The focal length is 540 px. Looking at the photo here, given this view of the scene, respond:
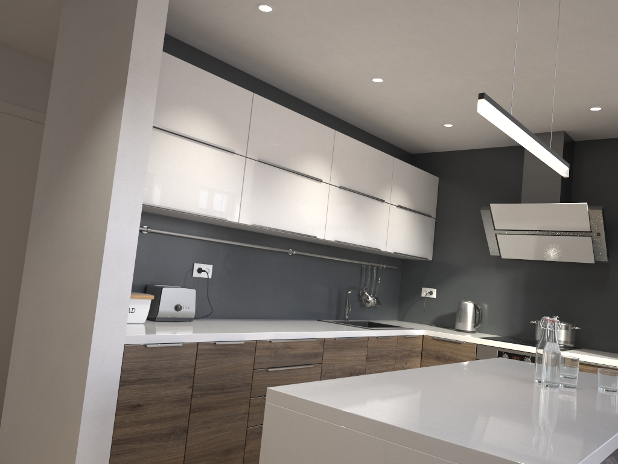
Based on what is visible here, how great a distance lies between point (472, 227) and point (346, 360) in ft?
6.51

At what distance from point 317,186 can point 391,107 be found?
0.88 metres

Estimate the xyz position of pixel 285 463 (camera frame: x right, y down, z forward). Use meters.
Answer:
(-0.06, 0.63, 1.46)

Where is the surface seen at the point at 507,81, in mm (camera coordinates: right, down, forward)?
(1230, -927, 3309)

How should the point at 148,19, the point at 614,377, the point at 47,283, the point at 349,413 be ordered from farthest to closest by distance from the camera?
1. the point at 47,283
2. the point at 148,19
3. the point at 614,377
4. the point at 349,413

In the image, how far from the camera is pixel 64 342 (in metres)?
2.33

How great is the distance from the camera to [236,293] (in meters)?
3.59

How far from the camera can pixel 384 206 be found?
4374mm

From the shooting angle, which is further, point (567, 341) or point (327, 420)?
point (567, 341)

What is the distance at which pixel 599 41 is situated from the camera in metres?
2.69

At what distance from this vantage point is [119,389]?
7.51ft

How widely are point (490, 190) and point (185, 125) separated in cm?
298

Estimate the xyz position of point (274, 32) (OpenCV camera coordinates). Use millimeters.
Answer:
(-189, -1103, 2968)

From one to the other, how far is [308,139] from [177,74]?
1.09m

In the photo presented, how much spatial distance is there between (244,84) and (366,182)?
1210 millimetres

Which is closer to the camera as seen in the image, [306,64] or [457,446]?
[457,446]

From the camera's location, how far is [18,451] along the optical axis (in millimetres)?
2471

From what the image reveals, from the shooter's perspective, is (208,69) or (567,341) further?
(567,341)

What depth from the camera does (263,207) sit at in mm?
3317

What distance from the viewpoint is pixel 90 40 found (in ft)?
8.35

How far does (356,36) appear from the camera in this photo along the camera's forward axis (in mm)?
2911

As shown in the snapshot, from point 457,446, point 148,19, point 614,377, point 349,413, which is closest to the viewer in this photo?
point 457,446

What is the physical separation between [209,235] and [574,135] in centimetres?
295
